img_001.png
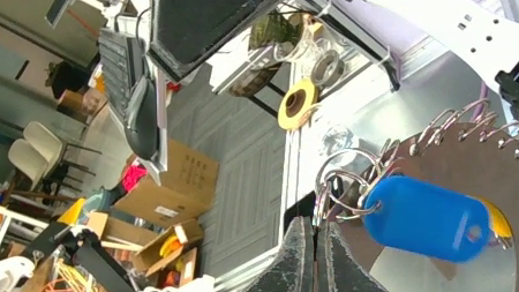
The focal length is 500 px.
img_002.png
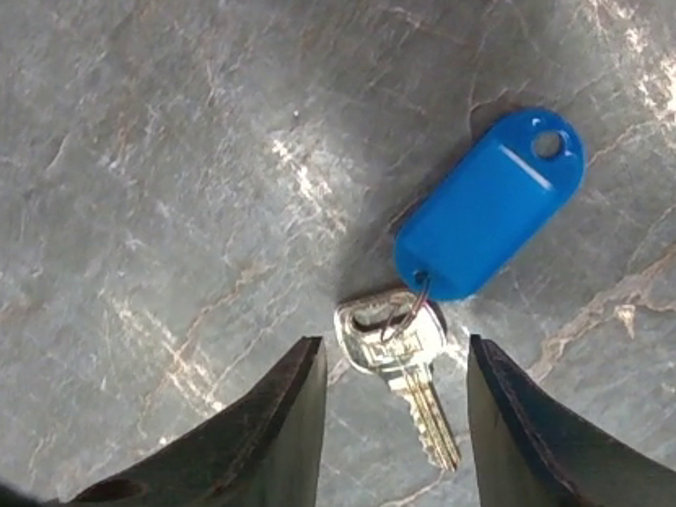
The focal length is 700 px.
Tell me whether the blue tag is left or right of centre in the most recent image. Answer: right
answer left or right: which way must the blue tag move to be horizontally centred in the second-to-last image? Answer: left
